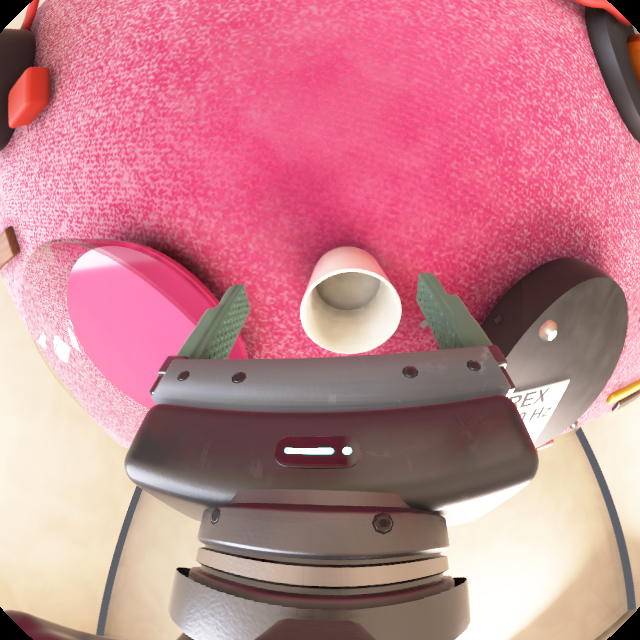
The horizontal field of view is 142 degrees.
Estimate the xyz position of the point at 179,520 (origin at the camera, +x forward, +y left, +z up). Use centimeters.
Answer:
(149.7, 118.9, -169.6)

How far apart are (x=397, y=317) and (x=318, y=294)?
78mm

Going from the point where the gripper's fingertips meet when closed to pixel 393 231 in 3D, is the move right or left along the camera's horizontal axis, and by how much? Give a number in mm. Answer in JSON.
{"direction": "right", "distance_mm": 53}

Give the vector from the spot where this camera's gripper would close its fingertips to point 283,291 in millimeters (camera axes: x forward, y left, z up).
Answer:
(74, 41, 8)

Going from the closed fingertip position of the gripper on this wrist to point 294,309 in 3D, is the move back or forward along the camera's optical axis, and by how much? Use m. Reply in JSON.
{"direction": "forward", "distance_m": 0.085}

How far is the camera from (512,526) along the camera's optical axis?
1156 millimetres

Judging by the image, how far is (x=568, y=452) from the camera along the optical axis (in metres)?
1.46

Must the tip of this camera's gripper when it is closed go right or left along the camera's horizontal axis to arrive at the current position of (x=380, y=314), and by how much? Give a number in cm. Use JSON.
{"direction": "right", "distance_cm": 4.2}

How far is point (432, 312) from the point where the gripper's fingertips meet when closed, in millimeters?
64

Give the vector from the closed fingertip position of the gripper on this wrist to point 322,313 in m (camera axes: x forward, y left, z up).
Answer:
(0.055, 0.005, -0.013)

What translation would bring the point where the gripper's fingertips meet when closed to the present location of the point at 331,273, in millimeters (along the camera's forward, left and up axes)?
(-4, 0, 10)

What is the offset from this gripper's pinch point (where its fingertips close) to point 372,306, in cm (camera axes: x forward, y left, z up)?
(5.9, -3.8, -0.7)

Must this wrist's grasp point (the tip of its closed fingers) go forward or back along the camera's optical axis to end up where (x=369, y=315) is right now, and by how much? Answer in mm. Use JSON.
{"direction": "forward", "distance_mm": 55}

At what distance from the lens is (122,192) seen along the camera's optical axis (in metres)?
0.18

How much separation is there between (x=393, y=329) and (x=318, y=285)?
7.7 centimetres

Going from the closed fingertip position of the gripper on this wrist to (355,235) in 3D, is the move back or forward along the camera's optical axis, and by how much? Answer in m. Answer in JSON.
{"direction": "forward", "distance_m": 0.041}

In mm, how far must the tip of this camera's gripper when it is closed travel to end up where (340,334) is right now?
57

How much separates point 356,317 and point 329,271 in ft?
0.24

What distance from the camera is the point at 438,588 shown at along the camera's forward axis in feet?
0.08

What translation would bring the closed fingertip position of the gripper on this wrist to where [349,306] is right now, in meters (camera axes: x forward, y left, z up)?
(0.069, -0.019, -0.006)
